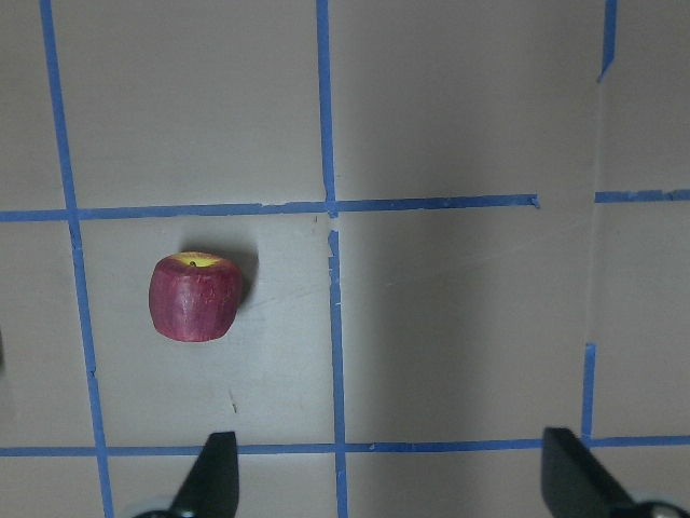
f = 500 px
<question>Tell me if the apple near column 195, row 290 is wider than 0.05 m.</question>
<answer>Yes</answer>
